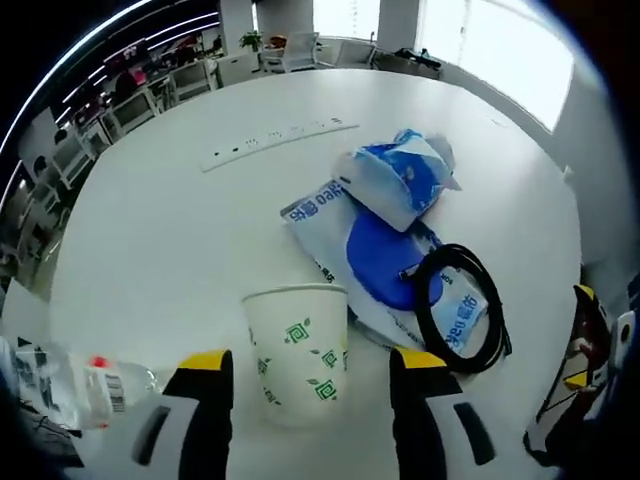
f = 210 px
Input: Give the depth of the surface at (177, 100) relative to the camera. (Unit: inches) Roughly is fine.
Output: I'd say 57 in.
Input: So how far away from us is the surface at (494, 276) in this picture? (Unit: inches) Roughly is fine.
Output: 8 in or so.
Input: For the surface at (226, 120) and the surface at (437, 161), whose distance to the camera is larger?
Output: I'd go with the surface at (226, 120).
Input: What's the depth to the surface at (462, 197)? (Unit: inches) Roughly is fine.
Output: Somewhere near 10 in.
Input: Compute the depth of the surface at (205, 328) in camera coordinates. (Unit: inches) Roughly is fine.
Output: It's 7 in away.
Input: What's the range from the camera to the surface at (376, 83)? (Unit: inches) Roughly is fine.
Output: 22 in from the camera.
